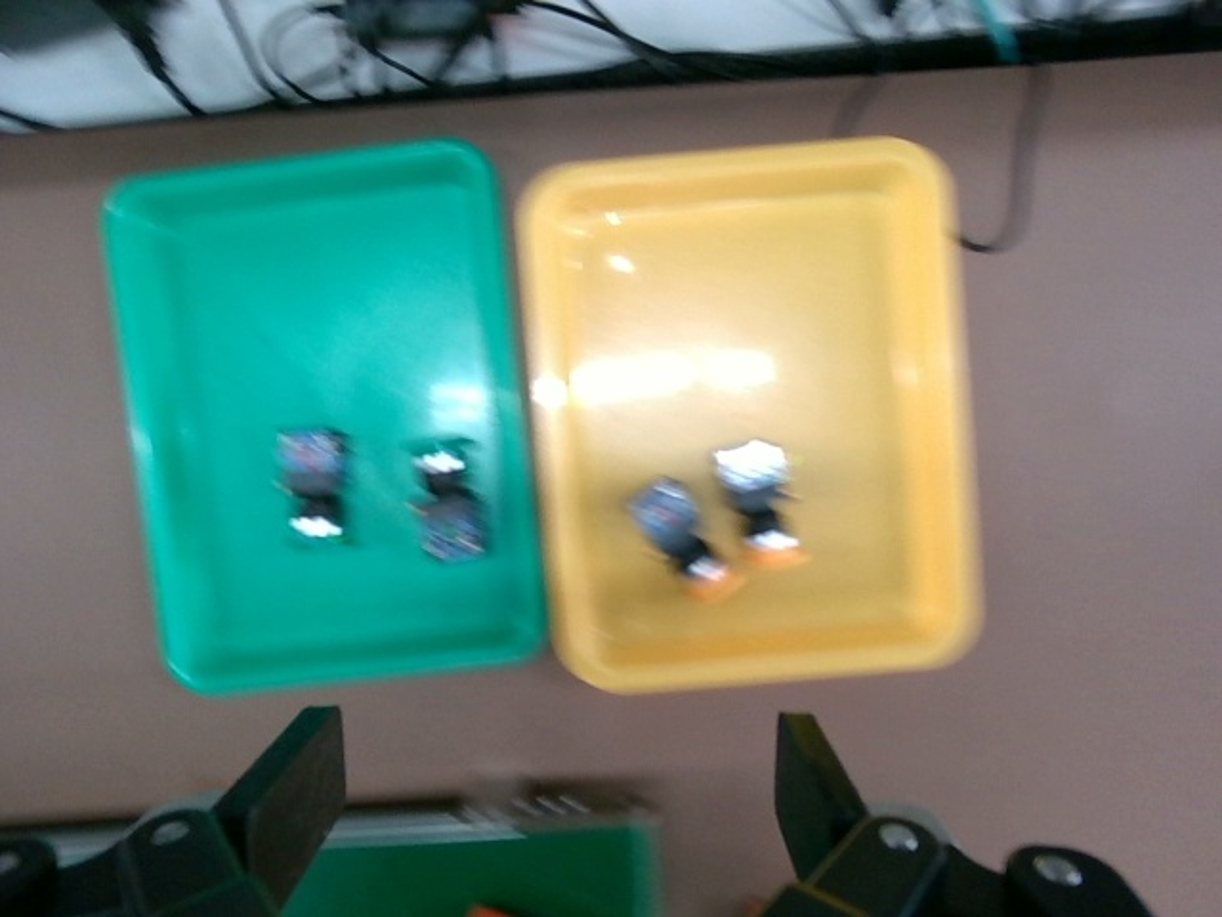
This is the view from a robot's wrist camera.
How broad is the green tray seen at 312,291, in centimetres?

25.4 centimetres

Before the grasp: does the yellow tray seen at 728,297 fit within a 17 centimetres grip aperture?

no

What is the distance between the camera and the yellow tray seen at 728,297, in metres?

0.484 metres

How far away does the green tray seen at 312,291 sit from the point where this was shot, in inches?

19.2 inches

